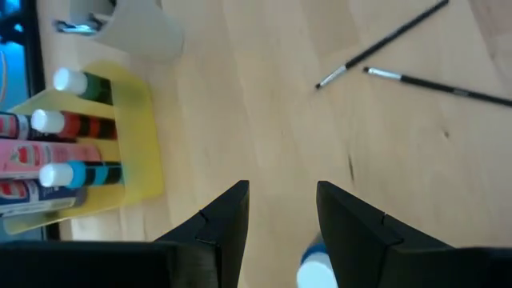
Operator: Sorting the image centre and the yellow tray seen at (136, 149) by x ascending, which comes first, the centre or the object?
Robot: the object
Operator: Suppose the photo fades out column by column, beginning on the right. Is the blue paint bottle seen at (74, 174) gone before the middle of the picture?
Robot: no
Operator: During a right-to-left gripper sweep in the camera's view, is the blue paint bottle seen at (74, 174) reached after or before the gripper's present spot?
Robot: after
